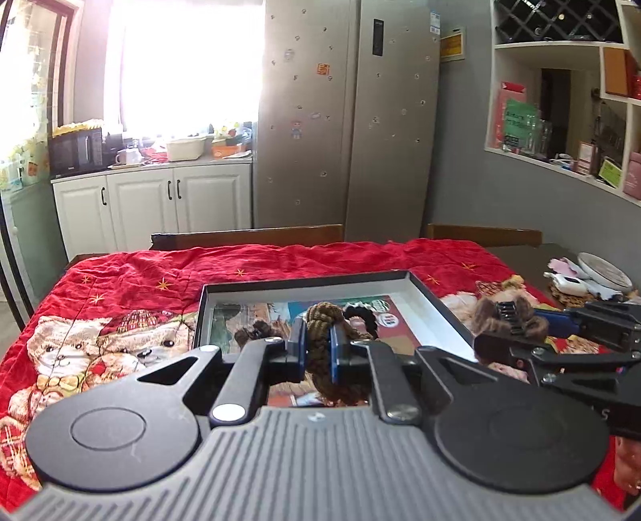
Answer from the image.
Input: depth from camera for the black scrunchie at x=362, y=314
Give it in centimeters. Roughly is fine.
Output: Roughly 37 cm.
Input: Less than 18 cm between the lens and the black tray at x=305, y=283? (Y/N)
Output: N
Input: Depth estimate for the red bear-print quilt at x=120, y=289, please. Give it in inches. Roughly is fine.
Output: About 16 in from the camera.
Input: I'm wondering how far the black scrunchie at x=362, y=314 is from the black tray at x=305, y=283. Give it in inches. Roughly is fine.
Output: Around 4 in.
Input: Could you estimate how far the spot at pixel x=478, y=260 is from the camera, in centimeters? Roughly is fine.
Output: The depth is 60 cm.
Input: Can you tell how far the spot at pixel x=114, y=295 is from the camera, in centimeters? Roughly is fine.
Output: 40 cm.
